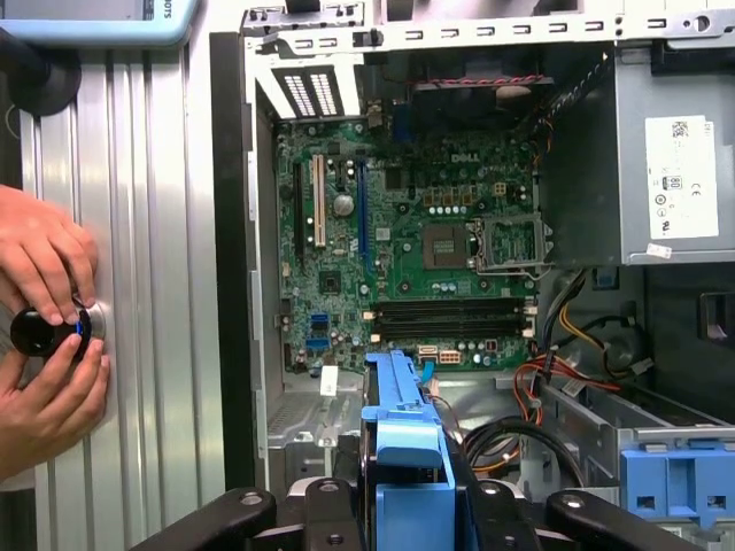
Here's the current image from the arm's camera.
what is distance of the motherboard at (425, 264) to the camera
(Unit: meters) Roughly 0.430 m.
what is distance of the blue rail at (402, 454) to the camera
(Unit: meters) Roughly 0.119 m.
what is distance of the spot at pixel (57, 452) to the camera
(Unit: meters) Roughly 0.450 m.
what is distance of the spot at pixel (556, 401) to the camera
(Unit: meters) Roughly 0.385 m.
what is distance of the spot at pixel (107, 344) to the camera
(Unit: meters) Roughly 0.462 m.
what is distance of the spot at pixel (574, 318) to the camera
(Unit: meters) Roughly 0.438 m.
